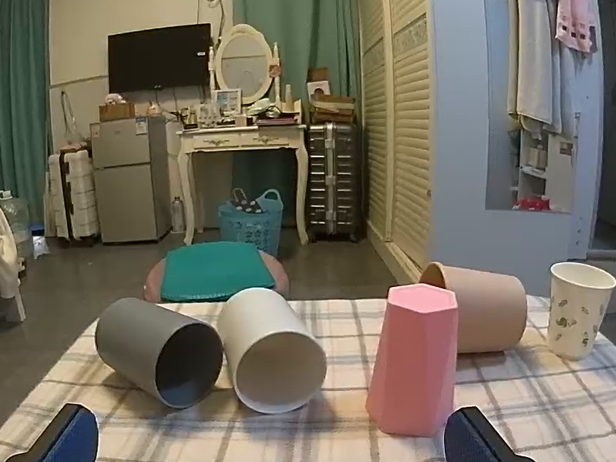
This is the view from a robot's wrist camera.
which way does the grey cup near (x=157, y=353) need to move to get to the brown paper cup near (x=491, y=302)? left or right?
Right.
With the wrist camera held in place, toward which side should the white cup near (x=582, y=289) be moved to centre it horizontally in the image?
Left.
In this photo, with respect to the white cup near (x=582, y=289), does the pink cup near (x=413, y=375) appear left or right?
Left.
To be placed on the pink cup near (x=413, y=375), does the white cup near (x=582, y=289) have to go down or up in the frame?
Down.
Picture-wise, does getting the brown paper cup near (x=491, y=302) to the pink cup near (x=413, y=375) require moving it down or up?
Down.
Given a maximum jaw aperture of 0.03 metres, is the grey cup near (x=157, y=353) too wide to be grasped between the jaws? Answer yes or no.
Yes.
